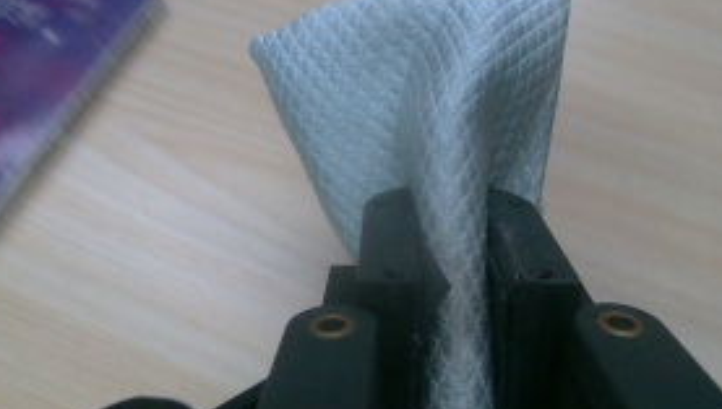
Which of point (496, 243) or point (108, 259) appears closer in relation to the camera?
point (496, 243)

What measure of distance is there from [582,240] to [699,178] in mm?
50

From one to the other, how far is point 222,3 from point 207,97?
0.149 ft

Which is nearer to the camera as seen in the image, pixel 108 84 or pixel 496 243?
pixel 496 243

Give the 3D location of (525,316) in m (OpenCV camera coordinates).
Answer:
(0.022, 0.015, 0.074)

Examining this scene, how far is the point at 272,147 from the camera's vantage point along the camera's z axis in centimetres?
19.5

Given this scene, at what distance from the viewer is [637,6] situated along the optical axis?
222mm

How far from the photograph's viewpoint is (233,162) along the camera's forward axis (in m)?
0.19

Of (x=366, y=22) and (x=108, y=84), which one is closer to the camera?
(x=366, y=22)

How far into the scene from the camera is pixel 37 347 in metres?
0.17

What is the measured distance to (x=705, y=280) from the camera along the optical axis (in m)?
0.17

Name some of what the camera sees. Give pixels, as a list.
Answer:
- pale quilted cloth (428, 89)

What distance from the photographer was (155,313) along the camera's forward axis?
171 millimetres

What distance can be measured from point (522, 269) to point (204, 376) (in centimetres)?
11.6

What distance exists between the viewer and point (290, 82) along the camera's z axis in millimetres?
106

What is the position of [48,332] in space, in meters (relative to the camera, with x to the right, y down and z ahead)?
(-0.090, 0.037, 0.169)

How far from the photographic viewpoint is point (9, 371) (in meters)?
0.17

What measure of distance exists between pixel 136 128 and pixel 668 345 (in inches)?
7.16
